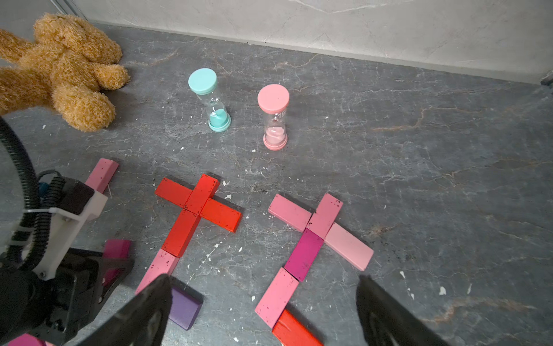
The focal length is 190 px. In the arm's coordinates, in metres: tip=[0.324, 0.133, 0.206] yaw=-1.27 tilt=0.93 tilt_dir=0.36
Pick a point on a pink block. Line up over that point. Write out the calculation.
Pink block: at (273, 302)
Where the gripper would land: (276, 279)
Gap right in the image: about -0.004 m
Gap up in the image: about -0.024 m
Image right, in the arm's axes = (cos(yaw), sin(yaw)) = (cos(-1.27), sin(-1.27)) = (0.296, -0.955)
Image up, in the arm's axes = (-sin(yaw), cos(yaw)) = (0.955, 0.296)
Move = gap right * image right + gap up * image up = -0.004 * (0.296, -0.955) + (-0.024) * (0.955, 0.296) = (-0.024, -0.003) m
Goal = tip + move = (0.324, 0.133) + (-0.024, -0.003) = (0.300, 0.130) m
Length of the move = sqrt((-0.024)^2 + (-0.003)^2) = 0.024 m
Lined up to begin with (within 0.02 m)? 0.024 >= 0.02, so no
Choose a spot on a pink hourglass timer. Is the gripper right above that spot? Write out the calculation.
Pink hourglass timer: at (273, 96)
Where the gripper would land: (276, 279)
Gap right in the image: about 0.001 m
Gap up in the image: about 0.209 m
Image right, in the arm's axes = (cos(yaw), sin(yaw)) = (cos(-1.27), sin(-1.27)) = (0.296, -0.955)
Image up, in the arm's axes = (-sin(yaw), cos(yaw)) = (0.955, 0.296)
Move = gap right * image right + gap up * image up = 0.001 * (0.296, -0.955) + 0.209 * (0.955, 0.296) = (0.200, 0.061) m
Goal = tip + move = (0.324, 0.133) + (0.200, 0.061) = (0.524, 0.194) m
Length of the move = sqrt(0.200^2 + 0.061^2) = 0.209 m
Lined up (within 0.02 m)? 0.209 >= 0.02, so no
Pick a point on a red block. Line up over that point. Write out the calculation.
Red block: at (179, 237)
Where the gripper would land: (276, 279)
Gap right in the image: about -0.142 m
Gap up in the image: about 0.050 m
Image right, in the arm's axes = (cos(yaw), sin(yaw)) = (cos(-1.27), sin(-1.27)) = (0.296, -0.955)
Image up, in the arm's axes = (-sin(yaw), cos(yaw)) = (0.955, 0.296)
Move = gap right * image right + gap up * image up = -0.142 * (0.296, -0.955) + 0.050 * (0.955, 0.296) = (0.006, 0.150) m
Goal = tip + move = (0.324, 0.133) + (0.006, 0.150) = (0.330, 0.283) m
Length of the move = sqrt(0.006^2 + 0.150^2) = 0.150 m
Lined up to begin with (within 0.02 m)? 0.150 >= 0.02, so no
